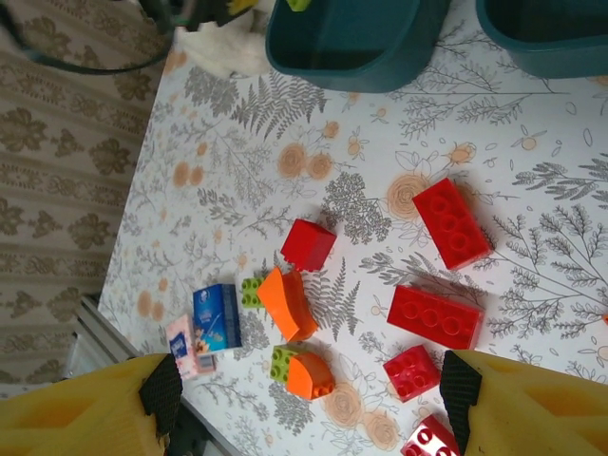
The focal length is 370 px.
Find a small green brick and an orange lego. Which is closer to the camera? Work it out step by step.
Small green brick: at (252, 301), depth ≈ 38.9 cm
Orange lego: at (281, 296), depth ≈ 35.2 cm
Compare the depths: 35.2 < 38.9
Closer: orange lego
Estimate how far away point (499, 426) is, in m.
0.068
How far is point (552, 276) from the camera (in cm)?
25.0
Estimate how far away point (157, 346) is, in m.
0.520
